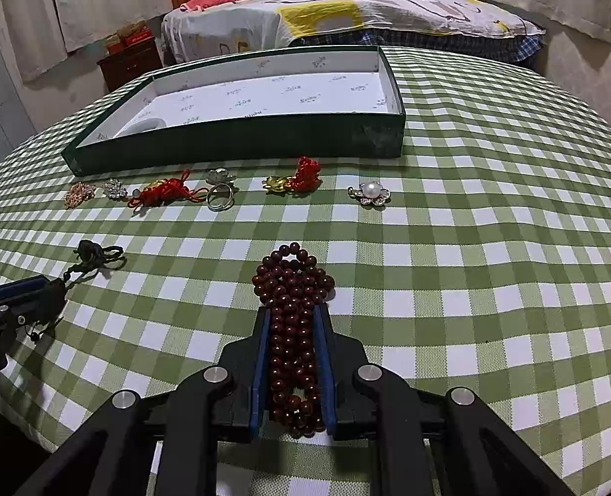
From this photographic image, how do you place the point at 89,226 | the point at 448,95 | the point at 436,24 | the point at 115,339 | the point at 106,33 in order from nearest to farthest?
the point at 115,339 < the point at 89,226 < the point at 448,95 < the point at 436,24 < the point at 106,33

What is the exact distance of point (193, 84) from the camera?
1.194 feet

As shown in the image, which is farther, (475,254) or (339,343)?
(475,254)

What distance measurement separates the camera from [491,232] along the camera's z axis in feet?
0.49

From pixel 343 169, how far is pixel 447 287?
0.11 m

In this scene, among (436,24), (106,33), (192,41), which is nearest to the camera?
(436,24)

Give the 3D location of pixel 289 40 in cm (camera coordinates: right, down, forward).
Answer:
(-2.9, -43.6, 53.2)

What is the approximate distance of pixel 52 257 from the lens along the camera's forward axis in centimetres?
17.8

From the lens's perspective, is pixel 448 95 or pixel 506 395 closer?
pixel 506 395

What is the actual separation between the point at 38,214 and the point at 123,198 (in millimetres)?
132

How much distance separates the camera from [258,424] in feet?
0.23

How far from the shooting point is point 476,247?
14.6 centimetres

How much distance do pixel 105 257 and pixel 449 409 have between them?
196 mm

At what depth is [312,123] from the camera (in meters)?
0.19

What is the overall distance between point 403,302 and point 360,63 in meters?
0.32

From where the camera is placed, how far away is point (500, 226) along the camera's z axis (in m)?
0.15

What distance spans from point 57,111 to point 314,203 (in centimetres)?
278.8

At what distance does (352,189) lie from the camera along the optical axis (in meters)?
0.18

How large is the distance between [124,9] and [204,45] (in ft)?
4.60

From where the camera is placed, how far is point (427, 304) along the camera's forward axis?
13.0cm

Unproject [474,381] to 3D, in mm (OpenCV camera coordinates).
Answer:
(70, 55, 103)

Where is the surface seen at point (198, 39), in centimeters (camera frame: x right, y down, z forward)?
(-46.5, -91.9, 104.8)

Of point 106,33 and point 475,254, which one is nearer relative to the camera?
point 475,254
